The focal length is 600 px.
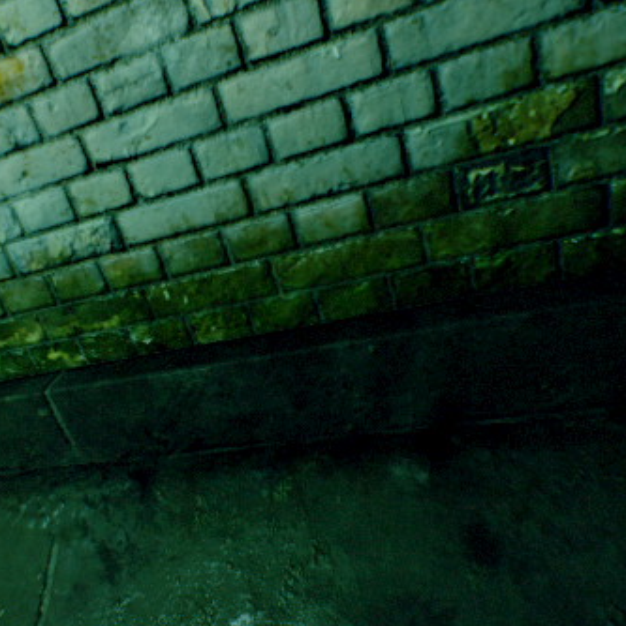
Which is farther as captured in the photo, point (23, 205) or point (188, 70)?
point (23, 205)

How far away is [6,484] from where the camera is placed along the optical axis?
151 cm

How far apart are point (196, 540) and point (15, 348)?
71 centimetres

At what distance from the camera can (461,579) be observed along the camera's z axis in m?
1.11

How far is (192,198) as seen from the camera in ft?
4.14

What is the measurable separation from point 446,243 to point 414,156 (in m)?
0.18

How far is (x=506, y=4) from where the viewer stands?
3.49 feet

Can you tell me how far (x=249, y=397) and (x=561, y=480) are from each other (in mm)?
618

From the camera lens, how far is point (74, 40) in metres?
1.13

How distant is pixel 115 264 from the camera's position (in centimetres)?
135

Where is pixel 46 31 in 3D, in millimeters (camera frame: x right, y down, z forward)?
(-531, -558, 1130)

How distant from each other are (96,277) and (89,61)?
48cm

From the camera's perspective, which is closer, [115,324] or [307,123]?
[307,123]

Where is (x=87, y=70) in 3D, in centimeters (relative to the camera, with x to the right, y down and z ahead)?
(-46, -49, 116)

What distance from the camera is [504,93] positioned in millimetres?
1126

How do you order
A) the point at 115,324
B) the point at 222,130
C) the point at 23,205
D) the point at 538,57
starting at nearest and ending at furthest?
the point at 538,57 < the point at 222,130 < the point at 23,205 < the point at 115,324

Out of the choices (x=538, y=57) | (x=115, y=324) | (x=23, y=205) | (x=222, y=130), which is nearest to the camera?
(x=538, y=57)

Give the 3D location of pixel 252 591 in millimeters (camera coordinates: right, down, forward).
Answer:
(-126, 557, 1184)

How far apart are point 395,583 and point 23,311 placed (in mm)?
1065

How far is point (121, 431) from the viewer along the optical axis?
4.73ft

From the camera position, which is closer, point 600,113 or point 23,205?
point 600,113

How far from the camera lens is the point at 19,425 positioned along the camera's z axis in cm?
148

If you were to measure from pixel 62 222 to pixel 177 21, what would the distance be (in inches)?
20.0
